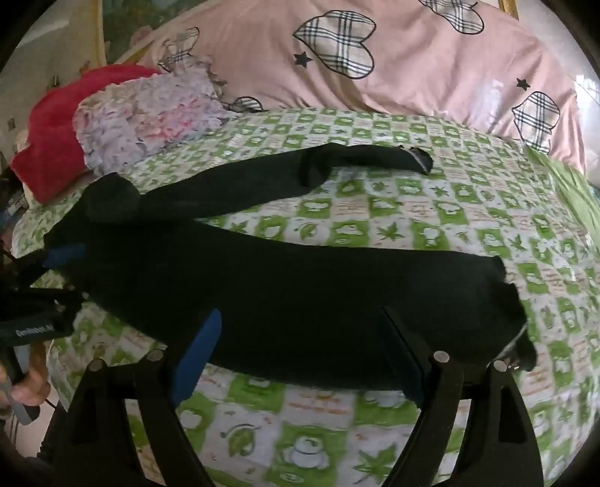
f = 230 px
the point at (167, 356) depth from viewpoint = 68 mm
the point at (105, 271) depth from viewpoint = 209 mm
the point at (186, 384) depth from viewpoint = 66 mm
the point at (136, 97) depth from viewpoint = 406 mm
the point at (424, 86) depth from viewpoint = 378 mm
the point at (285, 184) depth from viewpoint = 303 mm
